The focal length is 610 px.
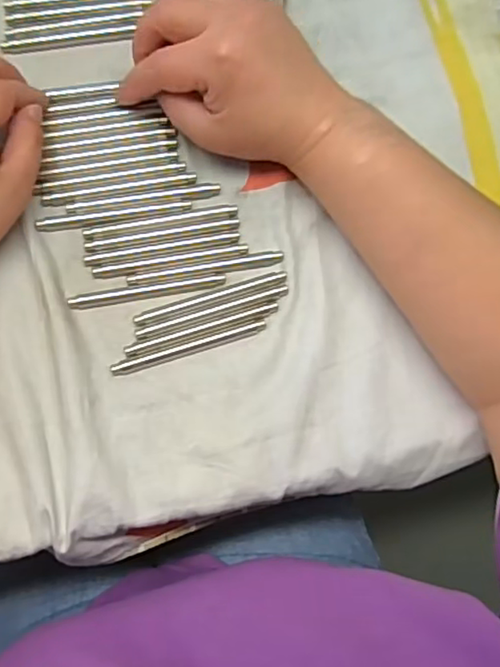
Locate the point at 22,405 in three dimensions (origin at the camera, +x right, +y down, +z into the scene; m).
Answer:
(-0.130, 0.041, 0.333)

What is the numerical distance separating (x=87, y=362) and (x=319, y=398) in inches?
5.36

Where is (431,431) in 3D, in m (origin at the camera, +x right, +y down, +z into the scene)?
(0.103, 0.059, 0.370)

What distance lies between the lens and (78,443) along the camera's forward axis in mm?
329

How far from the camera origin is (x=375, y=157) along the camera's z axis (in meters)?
0.348

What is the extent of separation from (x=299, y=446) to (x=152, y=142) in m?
0.205

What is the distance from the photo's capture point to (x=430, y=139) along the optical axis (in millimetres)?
414

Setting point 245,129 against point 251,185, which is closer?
point 245,129

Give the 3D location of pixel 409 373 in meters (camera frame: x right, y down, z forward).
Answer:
(0.092, 0.025, 0.378)

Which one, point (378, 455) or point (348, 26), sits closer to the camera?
point (378, 455)

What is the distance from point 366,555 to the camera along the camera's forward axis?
0.521 m

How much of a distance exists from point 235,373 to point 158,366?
46 mm

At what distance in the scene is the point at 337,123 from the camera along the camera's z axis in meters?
0.354

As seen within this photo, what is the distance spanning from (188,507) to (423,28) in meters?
0.340

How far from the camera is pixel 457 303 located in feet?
1.120

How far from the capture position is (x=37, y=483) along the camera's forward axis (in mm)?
324

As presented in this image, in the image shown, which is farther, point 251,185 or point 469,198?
point 251,185

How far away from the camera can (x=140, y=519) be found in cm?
33.3

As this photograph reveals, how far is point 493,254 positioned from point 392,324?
0.070 meters

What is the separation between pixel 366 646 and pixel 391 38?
365mm

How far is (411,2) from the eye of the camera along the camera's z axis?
1.426ft
